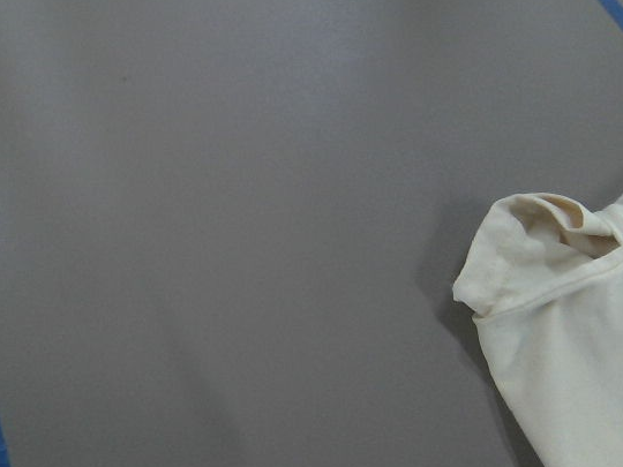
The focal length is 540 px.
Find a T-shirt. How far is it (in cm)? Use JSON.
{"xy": [541, 279], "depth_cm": 26.0}
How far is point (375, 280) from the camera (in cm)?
26.5
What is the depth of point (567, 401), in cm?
24.1
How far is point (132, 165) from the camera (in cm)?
29.3
